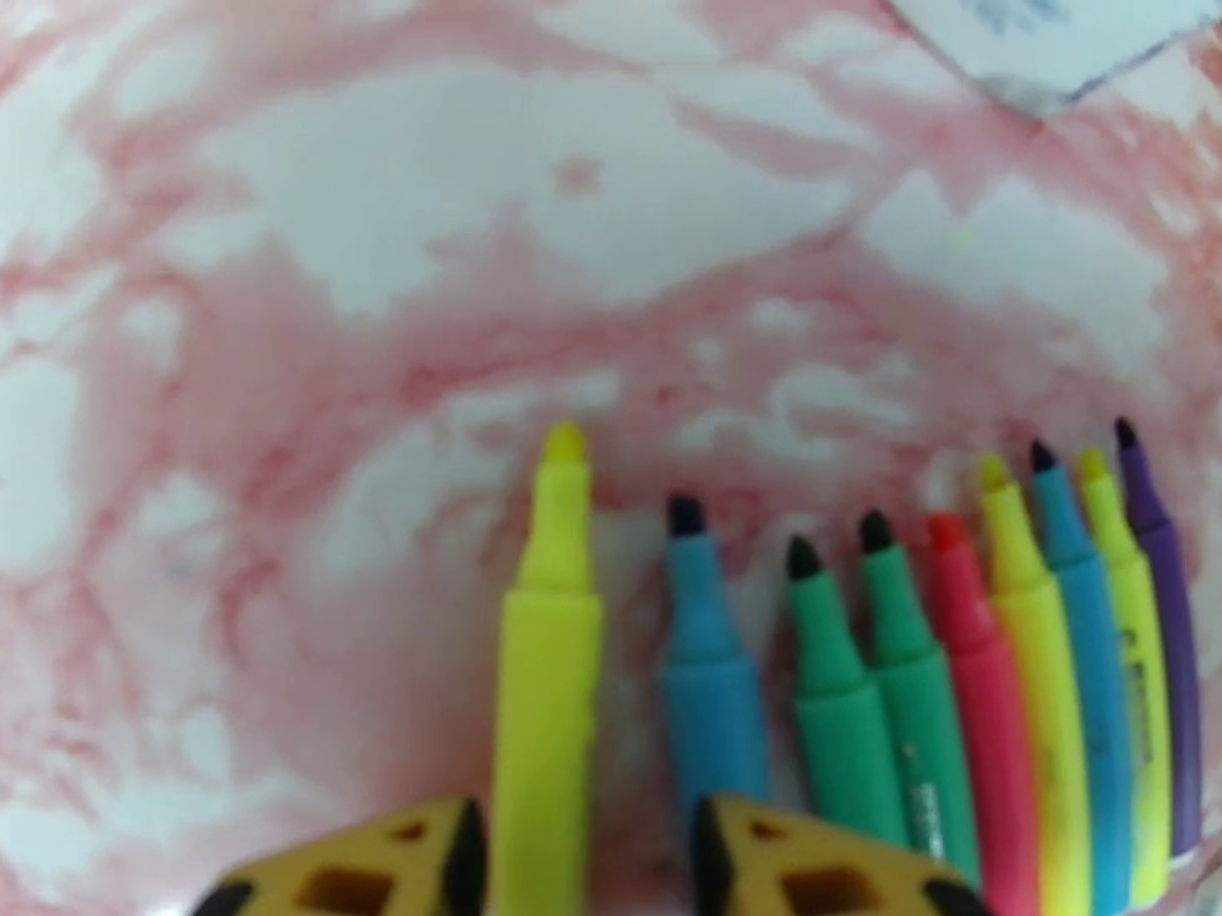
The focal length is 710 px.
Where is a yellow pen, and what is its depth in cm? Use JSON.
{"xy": [545, 712], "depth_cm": 9.9}
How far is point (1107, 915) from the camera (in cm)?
10.2
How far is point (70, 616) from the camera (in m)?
0.10
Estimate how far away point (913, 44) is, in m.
0.14
